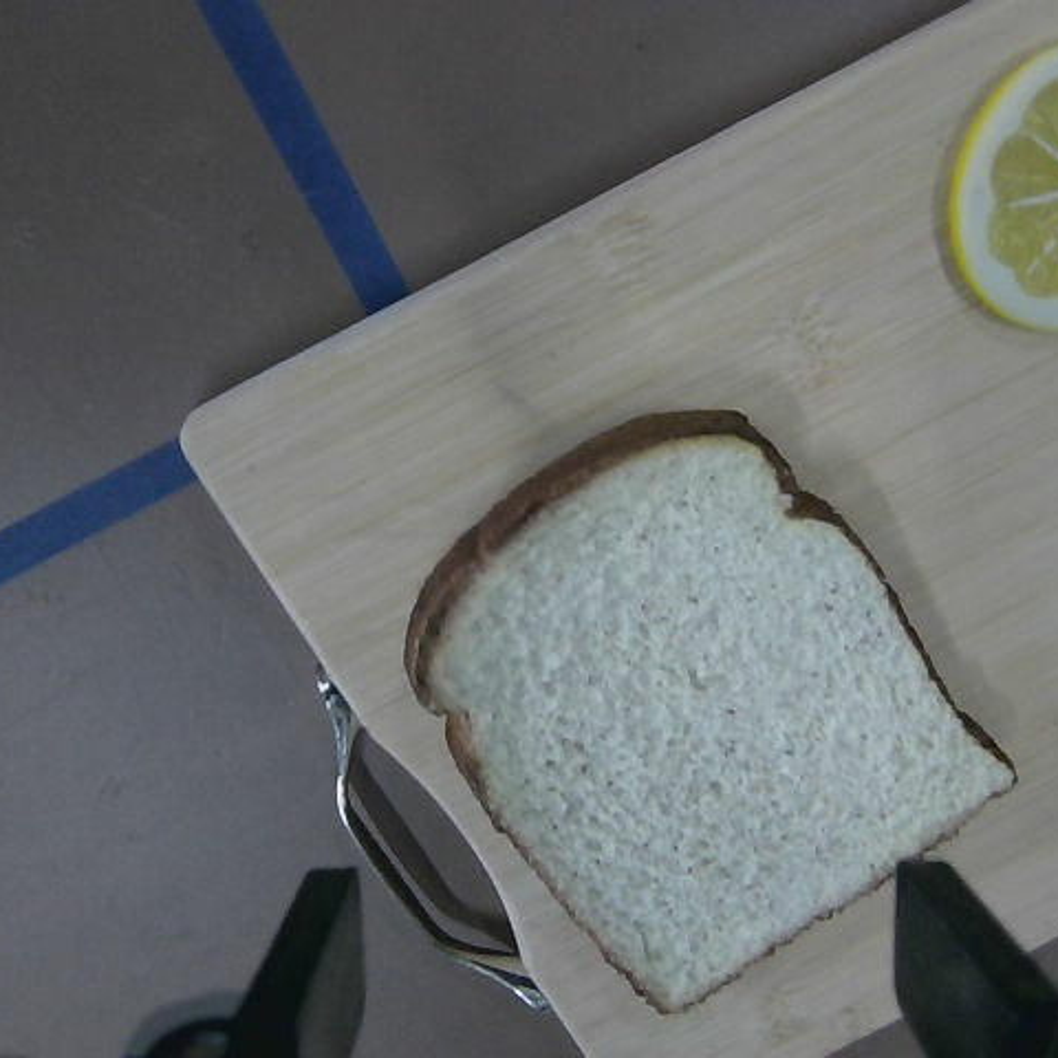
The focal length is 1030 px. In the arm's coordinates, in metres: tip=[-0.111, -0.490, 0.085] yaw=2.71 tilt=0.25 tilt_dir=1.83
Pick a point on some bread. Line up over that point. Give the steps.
Bread: at (677, 671)
Going straight down, the gripper lands at: (552, 709)
Gap right in the picture: about 0.028 m
Gap up in the picture: about 0.006 m
Picture right, in the arm's axes = (cos(yaw), sin(yaw)) = (cos(2.71), sin(2.71)) = (-0.908, 0.418)
Picture up, in the arm's axes = (-sin(yaw), cos(yaw)) = (-0.418, -0.908)
Move = gap right * picture right + gap up * picture up = 0.028 * (-0.908, 0.418) + 0.006 * (-0.418, -0.908) = (-0.028, 0.006) m
New position = tip + move = (-0.111, -0.490) + (-0.028, 0.006) = (-0.139, -0.484) m
Distance to move = sqrt((-0.028)^2 + 0.006^2) = 0.029 m
Already lined up (within 0.02 m)? 0.029 >= 0.02, so no
